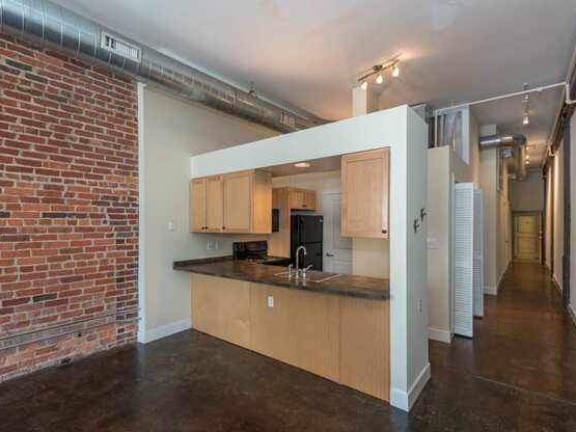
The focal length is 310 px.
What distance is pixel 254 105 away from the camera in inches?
163

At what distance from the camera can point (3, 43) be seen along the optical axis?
2874mm

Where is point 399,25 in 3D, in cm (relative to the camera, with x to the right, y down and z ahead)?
(106, -182, 296)

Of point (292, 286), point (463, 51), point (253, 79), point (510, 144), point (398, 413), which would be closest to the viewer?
point (398, 413)

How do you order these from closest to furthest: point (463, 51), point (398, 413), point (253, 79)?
1. point (398, 413)
2. point (463, 51)
3. point (253, 79)

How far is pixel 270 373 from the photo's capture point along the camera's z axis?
9.97ft

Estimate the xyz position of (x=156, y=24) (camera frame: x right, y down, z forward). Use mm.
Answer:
(-1262, -1838, 3036)

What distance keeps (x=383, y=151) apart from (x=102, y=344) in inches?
142

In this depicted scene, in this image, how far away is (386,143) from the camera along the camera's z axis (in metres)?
2.56

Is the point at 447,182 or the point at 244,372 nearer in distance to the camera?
the point at 244,372

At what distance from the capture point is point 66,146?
3.28m

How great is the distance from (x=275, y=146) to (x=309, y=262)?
2.46m

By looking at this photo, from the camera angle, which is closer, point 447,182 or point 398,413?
point 398,413

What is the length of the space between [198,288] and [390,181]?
2.92 metres

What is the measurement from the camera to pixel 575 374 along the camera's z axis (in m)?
2.93

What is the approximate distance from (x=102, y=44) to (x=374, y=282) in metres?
3.16

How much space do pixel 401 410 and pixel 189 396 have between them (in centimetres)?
174

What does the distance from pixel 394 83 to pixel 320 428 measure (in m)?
4.06

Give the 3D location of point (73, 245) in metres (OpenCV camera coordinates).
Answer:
(-2.23, 0.31, 3.31)

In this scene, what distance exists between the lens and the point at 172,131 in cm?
411

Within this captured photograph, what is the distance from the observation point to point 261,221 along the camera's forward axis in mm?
3785

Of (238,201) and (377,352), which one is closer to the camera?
(377,352)

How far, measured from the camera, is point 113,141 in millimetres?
3621
